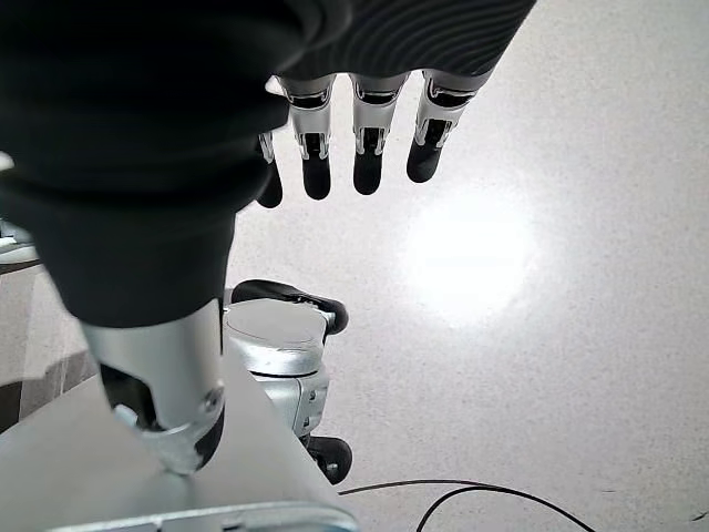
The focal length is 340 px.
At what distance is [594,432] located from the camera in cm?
58.4

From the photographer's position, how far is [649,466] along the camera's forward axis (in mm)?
580

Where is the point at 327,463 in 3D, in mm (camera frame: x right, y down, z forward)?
(-33, 291, 513)

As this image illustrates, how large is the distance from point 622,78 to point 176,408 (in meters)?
0.842

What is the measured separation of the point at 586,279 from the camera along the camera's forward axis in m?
0.618

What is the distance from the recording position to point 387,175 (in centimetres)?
61.3

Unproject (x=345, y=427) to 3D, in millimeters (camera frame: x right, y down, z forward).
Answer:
(-7, 267, 577)

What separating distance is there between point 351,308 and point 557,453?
0.425 metres

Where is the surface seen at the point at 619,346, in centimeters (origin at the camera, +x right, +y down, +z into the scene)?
(48.1, 13.7, 60.6)

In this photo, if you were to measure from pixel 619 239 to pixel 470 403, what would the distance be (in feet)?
1.350

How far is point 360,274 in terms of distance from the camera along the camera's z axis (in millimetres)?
595

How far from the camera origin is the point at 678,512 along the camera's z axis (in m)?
0.572

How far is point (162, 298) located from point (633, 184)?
82.1 centimetres

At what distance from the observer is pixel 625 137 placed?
2.038ft

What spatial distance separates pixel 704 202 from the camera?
0.634 metres

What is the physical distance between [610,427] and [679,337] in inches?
8.31

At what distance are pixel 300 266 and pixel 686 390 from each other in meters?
0.717

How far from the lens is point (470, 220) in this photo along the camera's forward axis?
0.612 metres
